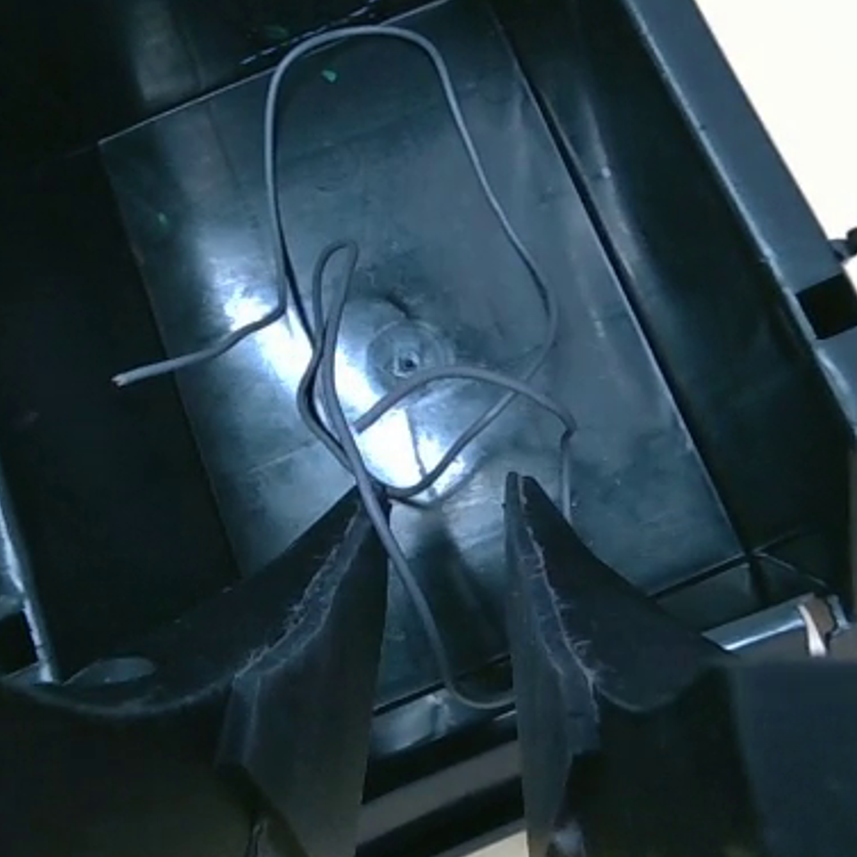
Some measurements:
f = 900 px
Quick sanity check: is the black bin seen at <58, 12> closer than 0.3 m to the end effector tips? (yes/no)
Yes.
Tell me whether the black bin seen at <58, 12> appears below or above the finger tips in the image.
Above.
